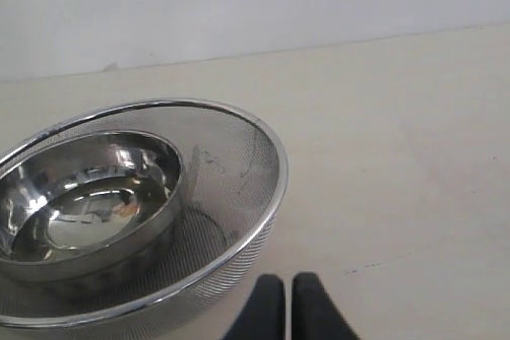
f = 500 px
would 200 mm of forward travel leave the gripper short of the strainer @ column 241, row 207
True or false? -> true
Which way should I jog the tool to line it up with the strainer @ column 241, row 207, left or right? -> left
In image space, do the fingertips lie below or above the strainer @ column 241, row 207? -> below
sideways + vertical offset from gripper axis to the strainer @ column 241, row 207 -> left: 35 mm and down: 89 mm
